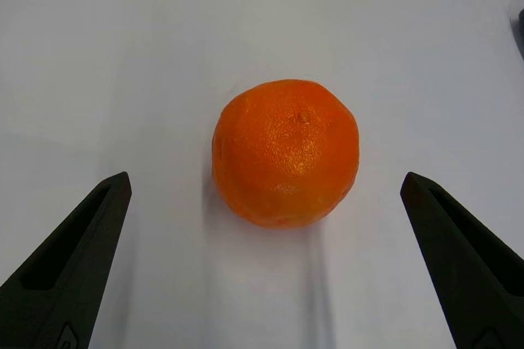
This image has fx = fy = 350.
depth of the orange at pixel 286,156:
15.6cm.
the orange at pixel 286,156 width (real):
7.1cm.
